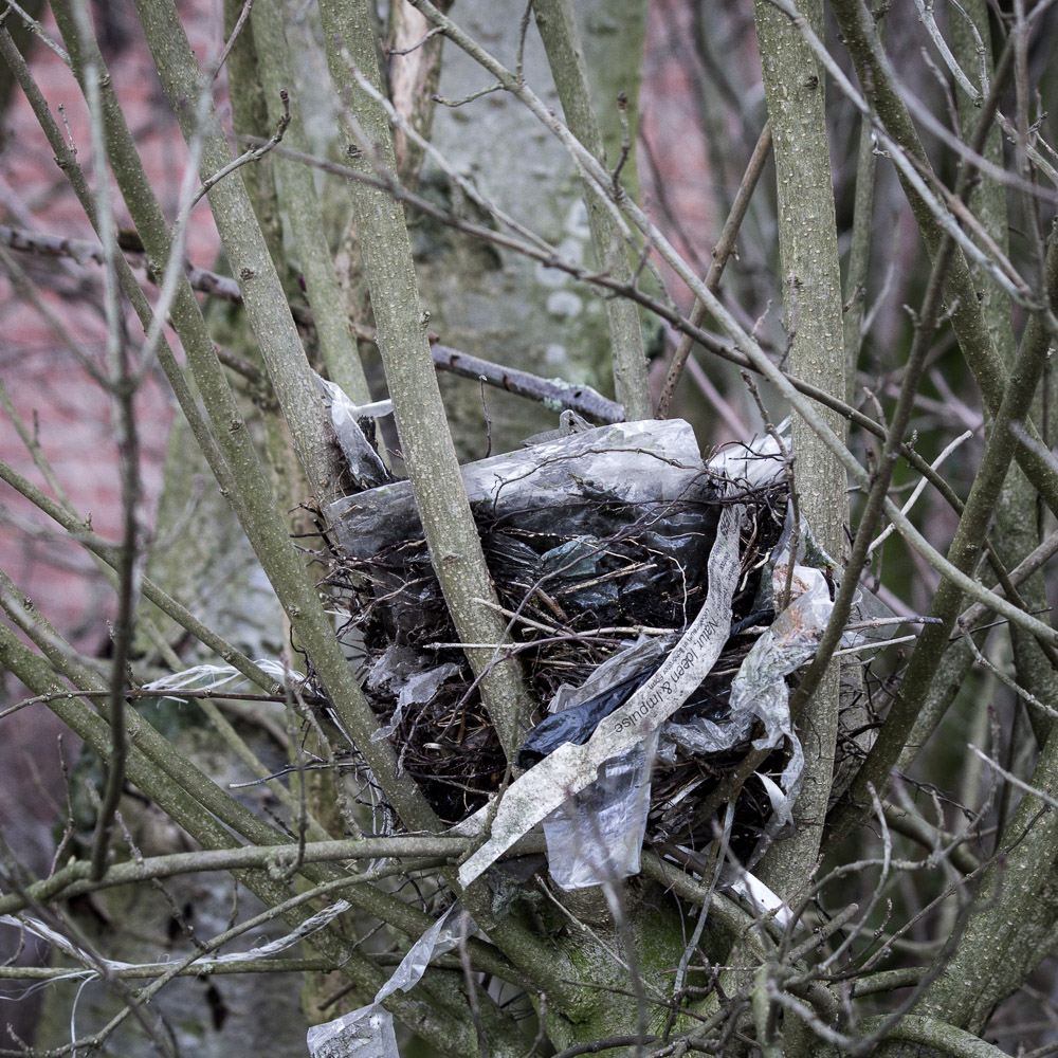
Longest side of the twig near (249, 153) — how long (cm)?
about 4.6 cm
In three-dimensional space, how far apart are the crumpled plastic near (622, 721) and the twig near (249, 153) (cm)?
about 23.9 cm
